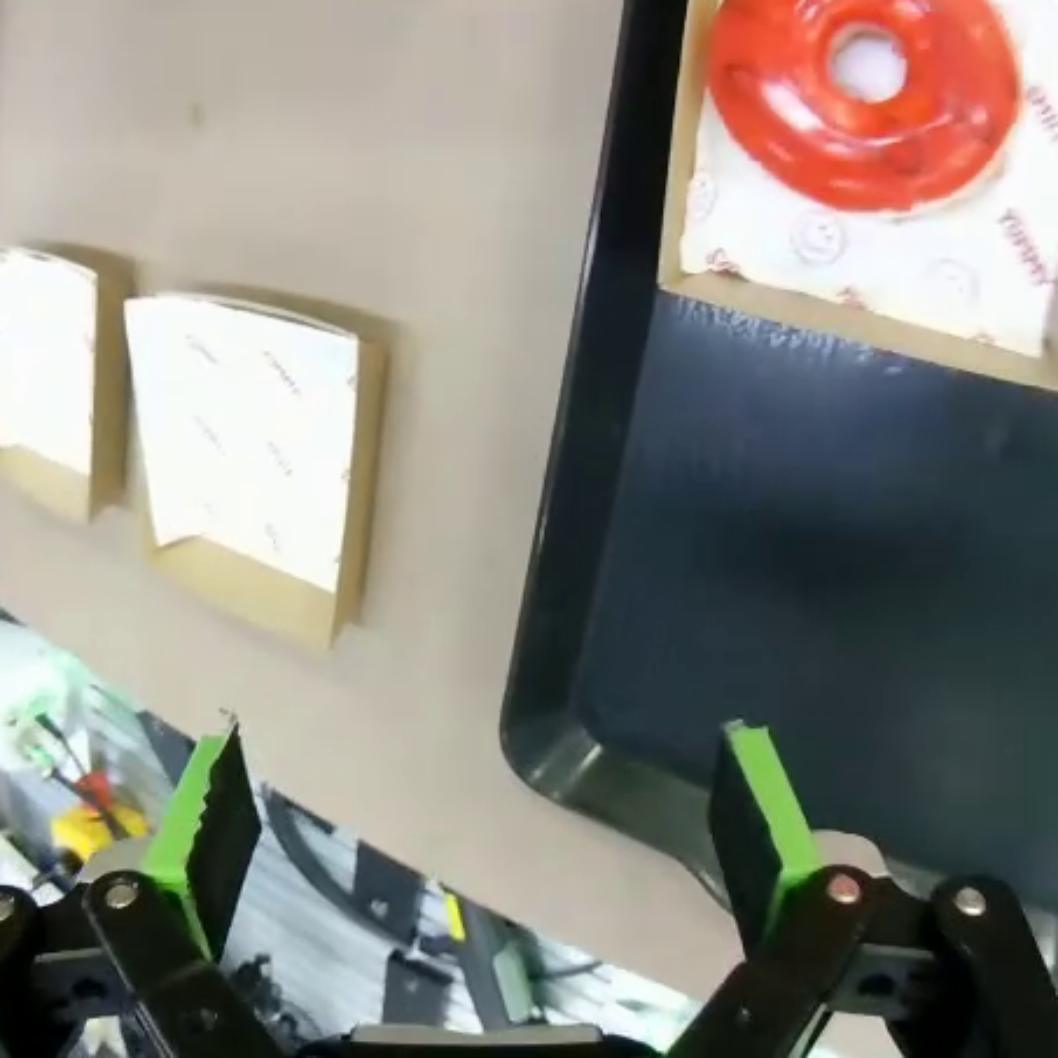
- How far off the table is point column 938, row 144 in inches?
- Point column 938, row 144 is 1.7 in above the table.
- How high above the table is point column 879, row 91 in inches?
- Relative to the table, the height of point column 879, row 91 is 1.5 in.
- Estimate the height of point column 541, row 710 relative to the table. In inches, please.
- Point column 541, row 710 is 0.8 in above the table.
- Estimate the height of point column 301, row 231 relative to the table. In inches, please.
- Point column 301, row 231 is 0.0 in above the table.
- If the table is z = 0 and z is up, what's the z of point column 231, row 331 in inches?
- Point column 231, row 331 is 0.8 in above the table.
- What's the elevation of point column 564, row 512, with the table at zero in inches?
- Measured up from the table, point column 564, row 512 is at 1.0 in.
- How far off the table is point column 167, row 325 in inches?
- Point column 167, row 325 is 1.2 in above the table.
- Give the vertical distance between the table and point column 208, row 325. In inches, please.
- Relative to the table, the height of point column 208, row 325 is 1.0 in.
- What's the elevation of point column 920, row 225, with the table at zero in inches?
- Point column 920, row 225 is 0.7 in above the table.
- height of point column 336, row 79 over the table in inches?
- Relative to the table, the height of point column 336, row 79 is 0.0 in.
